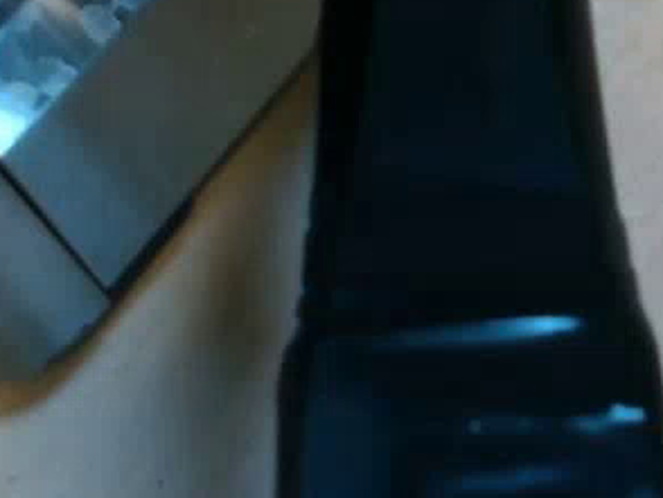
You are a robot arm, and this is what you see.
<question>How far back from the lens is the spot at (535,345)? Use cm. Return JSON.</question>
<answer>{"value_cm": 9.5}</answer>
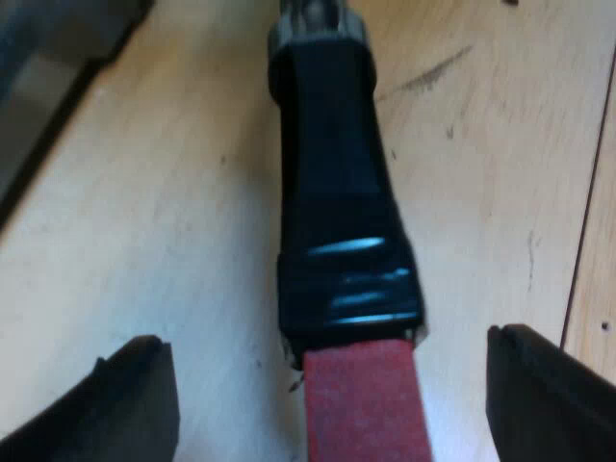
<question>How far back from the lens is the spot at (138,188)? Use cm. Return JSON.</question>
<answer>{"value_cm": 28.5}</answer>
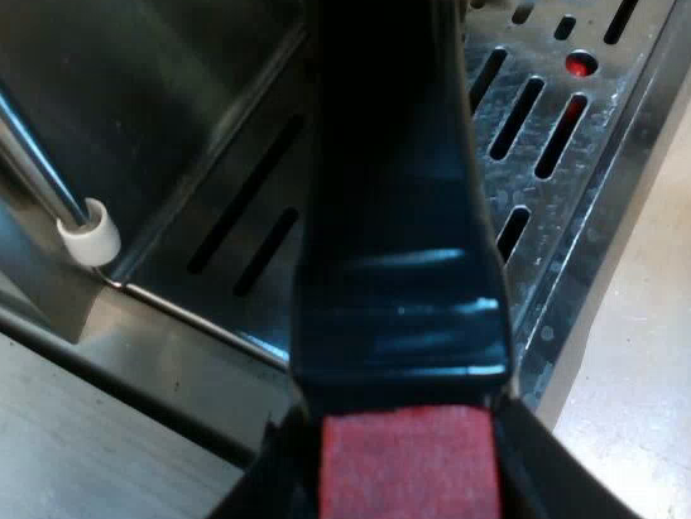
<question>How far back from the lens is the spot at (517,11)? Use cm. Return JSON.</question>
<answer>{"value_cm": 27.7}</answer>
